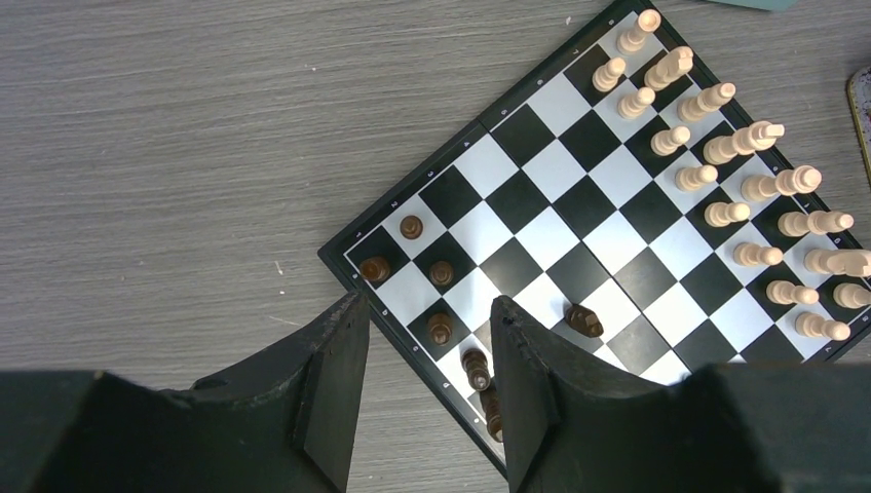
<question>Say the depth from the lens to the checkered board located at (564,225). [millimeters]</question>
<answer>297 mm.</answer>
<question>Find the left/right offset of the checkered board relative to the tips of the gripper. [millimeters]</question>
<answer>Right by 89 mm.</answer>
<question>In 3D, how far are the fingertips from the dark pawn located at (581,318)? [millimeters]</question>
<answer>151 mm.</answer>
